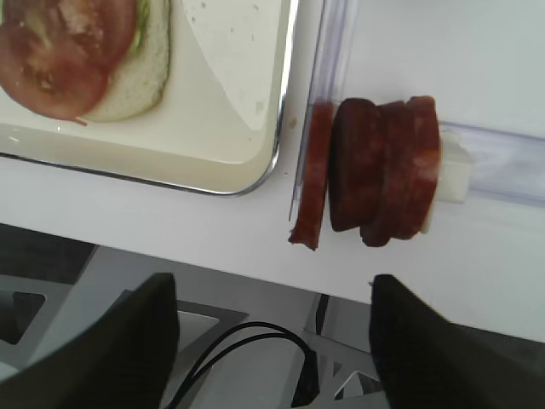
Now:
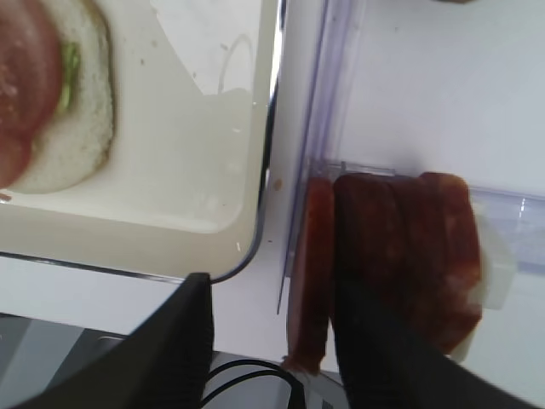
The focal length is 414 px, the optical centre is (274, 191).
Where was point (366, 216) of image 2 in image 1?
[356, 120]
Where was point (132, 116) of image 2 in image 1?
[182, 63]
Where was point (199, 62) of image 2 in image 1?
[236, 19]
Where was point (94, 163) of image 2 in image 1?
[153, 96]
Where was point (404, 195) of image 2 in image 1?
[386, 108]
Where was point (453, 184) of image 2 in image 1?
[425, 99]
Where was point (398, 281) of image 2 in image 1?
[378, 167]
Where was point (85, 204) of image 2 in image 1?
[140, 137]
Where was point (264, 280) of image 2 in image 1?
[280, 208]
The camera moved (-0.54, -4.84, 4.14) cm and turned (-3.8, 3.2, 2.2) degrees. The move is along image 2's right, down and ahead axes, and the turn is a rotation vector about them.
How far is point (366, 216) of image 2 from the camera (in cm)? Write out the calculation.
In image 1: (356, 120)
Lens distortion: small
Corrected for the turn = (356, 120) rotated by (3.8, -3.2, -2.2) degrees = (330, 89)
Disparity in y = 89 - 216 = -127 px
Pixels from centre = 89 - 191 = -102 px
Depth = (focal length * move down - pixels from centre * move ahead) / disparity = (414 * (-4.84) - (-102) * 4.14) / (-127) = (-2003.76 - (-422.28)) / (-127) = -1581.48 / (-127) = 12.5 cm
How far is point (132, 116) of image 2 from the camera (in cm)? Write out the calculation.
In image 1: (182, 63)
Lens distortion: small
Corrected for the turn = (182, 63) rotated by (3.8, -3.2, -2.2) degrees = (149, 34)
Disparity in y = 34 - 116 = -82 px
Pixels from centre = 34 - 191 = -157 px
Depth = (focal length * move down - pixels from centre * move ahead) / disparity = (414 * (-4.84) - (-157) * 4.14) / (-82) = (-2003.76 - (-649.98)) / (-82) = -1353.78 / (-82) = 16.5 cm
